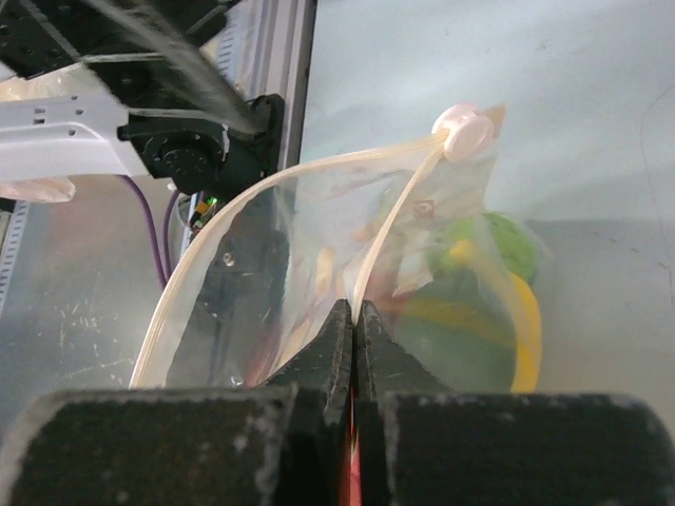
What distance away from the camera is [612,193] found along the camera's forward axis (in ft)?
1.06

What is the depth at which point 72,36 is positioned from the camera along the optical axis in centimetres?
16.6

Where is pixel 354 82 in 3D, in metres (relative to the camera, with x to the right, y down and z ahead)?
(0.018, -0.175, 0.467)

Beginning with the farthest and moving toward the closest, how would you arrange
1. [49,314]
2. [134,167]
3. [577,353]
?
[49,314]
[134,167]
[577,353]

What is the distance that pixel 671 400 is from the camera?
0.28 metres

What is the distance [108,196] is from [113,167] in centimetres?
25.8

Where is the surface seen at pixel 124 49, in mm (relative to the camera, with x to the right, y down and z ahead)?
(-74, -71, 161)

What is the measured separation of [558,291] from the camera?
12.73 inches

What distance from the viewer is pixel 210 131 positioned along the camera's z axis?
0.38 m

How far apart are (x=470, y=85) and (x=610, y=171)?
143mm

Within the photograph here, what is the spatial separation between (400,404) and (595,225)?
1.126 feet

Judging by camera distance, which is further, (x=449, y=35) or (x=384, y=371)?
(x=449, y=35)

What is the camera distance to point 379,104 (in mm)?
445

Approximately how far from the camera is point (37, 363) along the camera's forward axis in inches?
23.13

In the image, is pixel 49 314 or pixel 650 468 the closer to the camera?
pixel 650 468

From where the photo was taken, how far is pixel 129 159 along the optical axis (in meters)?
0.38

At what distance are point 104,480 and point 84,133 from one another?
1.279 ft
